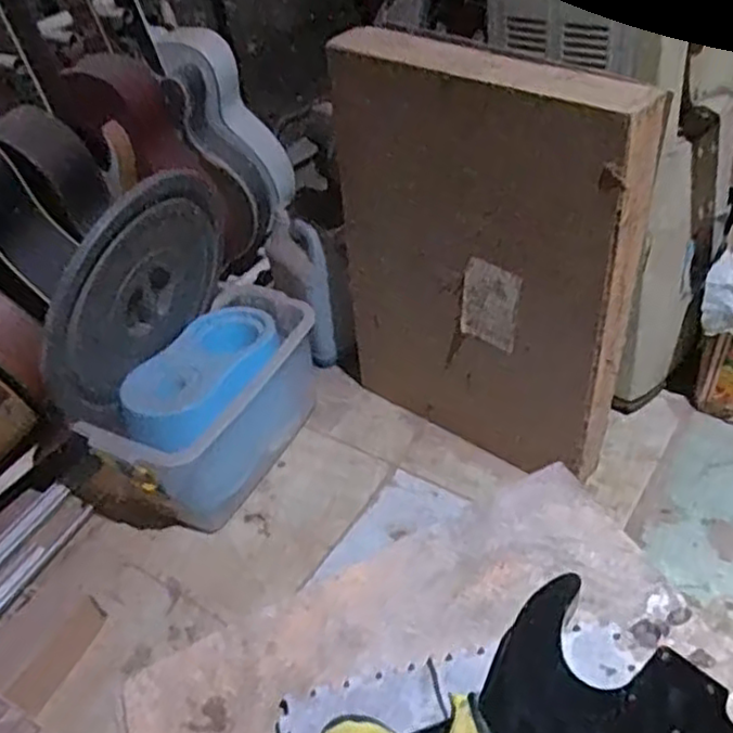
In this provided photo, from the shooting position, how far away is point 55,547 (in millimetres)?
1308

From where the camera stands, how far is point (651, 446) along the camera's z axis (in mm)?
1344

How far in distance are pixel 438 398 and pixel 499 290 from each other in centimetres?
30.8

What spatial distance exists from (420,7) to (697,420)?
1.034 metres

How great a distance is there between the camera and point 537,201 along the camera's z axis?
1.003m

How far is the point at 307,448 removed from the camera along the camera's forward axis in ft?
4.684

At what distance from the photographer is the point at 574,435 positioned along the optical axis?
1164mm

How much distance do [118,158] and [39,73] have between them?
0.643 feet

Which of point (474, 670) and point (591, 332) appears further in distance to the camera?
point (591, 332)

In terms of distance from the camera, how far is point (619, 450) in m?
1.343

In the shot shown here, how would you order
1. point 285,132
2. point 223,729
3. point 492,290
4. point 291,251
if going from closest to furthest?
point 223,729 < point 492,290 < point 291,251 < point 285,132

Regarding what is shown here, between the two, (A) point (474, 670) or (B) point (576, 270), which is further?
(B) point (576, 270)

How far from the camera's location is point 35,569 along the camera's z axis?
1.279 m

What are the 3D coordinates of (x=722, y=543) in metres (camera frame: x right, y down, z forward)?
(0.563, 0.280, 1.188)

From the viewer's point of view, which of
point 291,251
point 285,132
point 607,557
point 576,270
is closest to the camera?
point 607,557

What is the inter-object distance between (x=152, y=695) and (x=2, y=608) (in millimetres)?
669

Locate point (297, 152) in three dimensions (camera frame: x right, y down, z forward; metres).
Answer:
(-0.187, -0.583, 2.044)

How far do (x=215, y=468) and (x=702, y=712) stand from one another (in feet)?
2.932

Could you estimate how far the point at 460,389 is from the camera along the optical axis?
4.349 feet

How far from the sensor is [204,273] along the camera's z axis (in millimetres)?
1363

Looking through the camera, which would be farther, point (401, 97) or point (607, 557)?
point (401, 97)

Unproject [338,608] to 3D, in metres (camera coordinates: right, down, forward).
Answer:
(-0.027, 0.236, 0.731)

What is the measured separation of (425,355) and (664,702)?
811 mm
